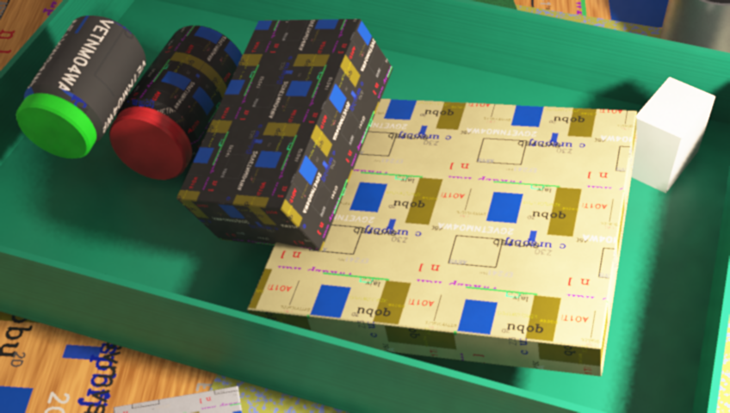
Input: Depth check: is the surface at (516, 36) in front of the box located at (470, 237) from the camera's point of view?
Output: No
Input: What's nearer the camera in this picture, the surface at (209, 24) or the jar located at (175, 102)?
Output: jar located at (175, 102)
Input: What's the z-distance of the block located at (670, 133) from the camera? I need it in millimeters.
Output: 896
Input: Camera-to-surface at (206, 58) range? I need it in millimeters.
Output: 942
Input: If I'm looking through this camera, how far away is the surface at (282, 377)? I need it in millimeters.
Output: 782
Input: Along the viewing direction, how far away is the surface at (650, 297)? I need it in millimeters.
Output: 858
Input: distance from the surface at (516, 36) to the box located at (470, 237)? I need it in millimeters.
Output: 276
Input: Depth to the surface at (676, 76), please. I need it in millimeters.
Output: 980
